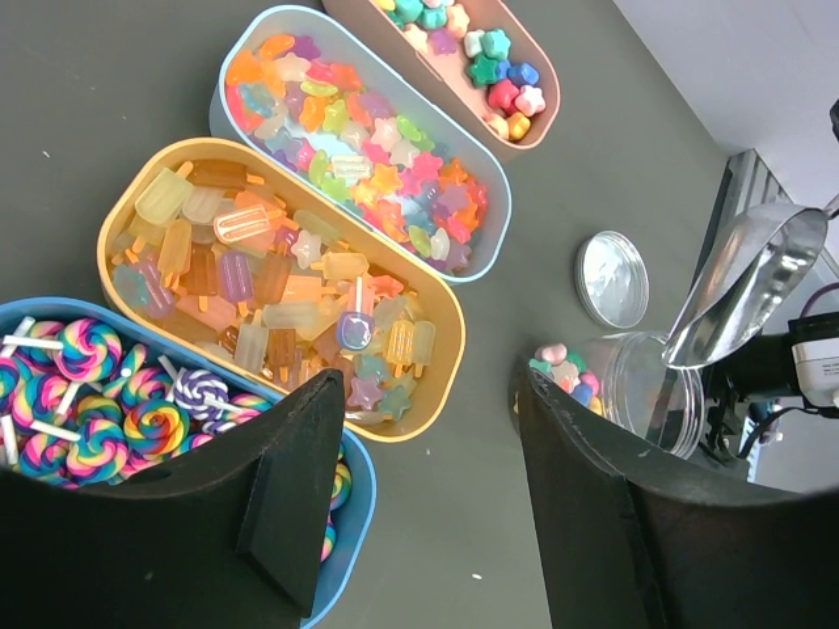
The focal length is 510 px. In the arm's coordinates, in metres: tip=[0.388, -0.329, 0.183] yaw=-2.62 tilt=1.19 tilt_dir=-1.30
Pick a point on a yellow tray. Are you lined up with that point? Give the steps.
Yellow tray: pixel (441, 307)
Spot straight below the gripper: (281, 412)
Offset right in the image: about 0.086 m
Offset up in the image: about 0.066 m
Image right, in the arm's axes = (cos(yaw), sin(yaw)) = (cos(-2.62), sin(-2.62)) = (-0.867, -0.498)
Image up, in the arm's axes = (-sin(yaw), cos(yaw)) = (0.498, -0.867)
Move = offset right * image right + offset up * image up = 0.086 * (-0.867, -0.498) + 0.066 * (0.498, -0.867) = (-0.042, -0.100) m
Goal = tip + move = (0.388, -0.329) + (-0.042, -0.100) = (0.346, -0.429) m
Length of the move = sqrt((-0.042)^2 + (-0.100)^2) = 0.108 m
Lined up (within 0.02 m)? 0.108 >= 0.02, so no
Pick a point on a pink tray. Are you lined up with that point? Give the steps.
Pink tray: pixel (438, 75)
Spot straight below the gripper: (281, 412)
Offset right in the image: about 0.074 m
Offset up in the image: about 0.217 m
Image right, in the arm's axes = (cos(yaw), sin(yaw)) = (cos(-2.62), sin(-2.62)) = (-0.867, -0.498)
Image up, in the arm's axes = (-sin(yaw), cos(yaw)) = (0.498, -0.867)
Move = offset right * image right + offset up * image up = 0.074 * (-0.867, -0.498) + 0.217 * (0.498, -0.867) = (0.044, -0.225) m
Goal = tip + move = (0.388, -0.329) + (0.044, -0.225) = (0.432, -0.554) m
Length of the move = sqrt(0.044^2 + (-0.225)^2) = 0.229 m
Lined up (within 0.02 m)? 0.229 >= 0.02, so no
